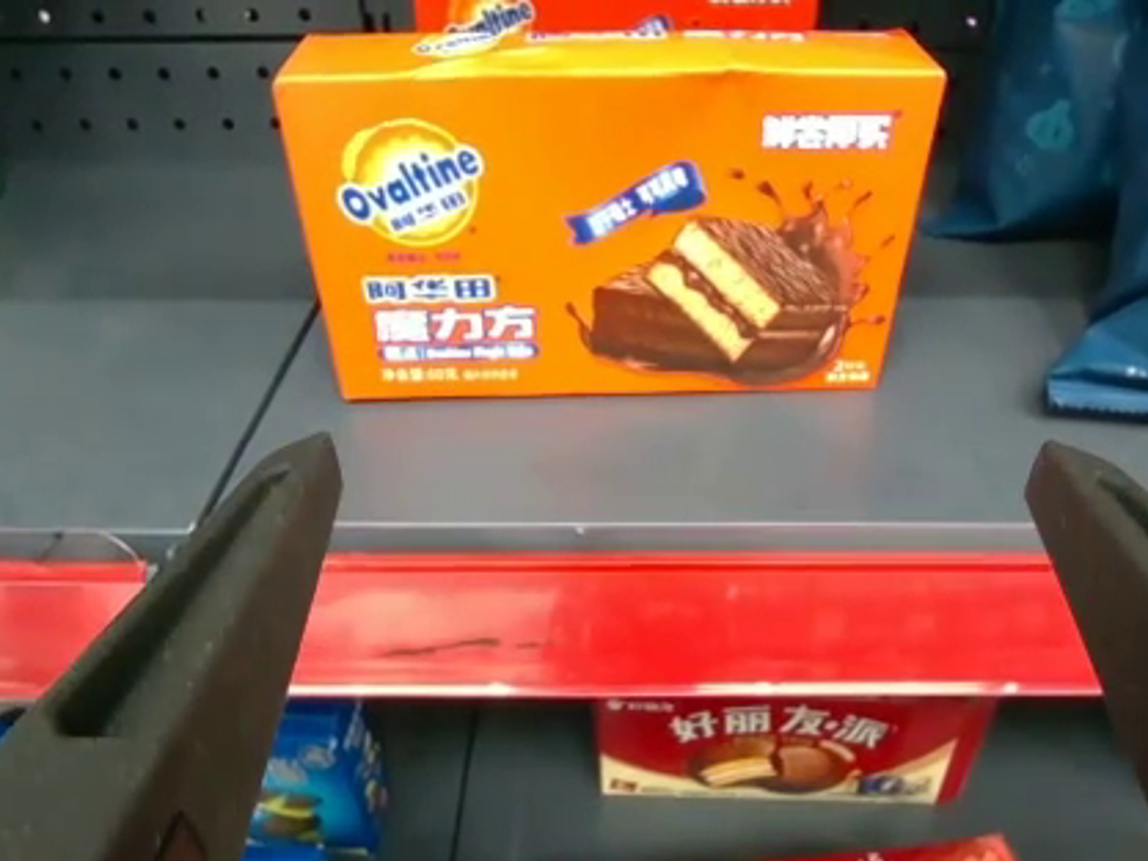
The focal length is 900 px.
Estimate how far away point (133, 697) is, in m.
0.08
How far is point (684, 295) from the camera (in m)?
0.32
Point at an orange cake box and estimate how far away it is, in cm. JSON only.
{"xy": [609, 207], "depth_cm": 29.6}
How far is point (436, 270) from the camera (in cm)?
30.5
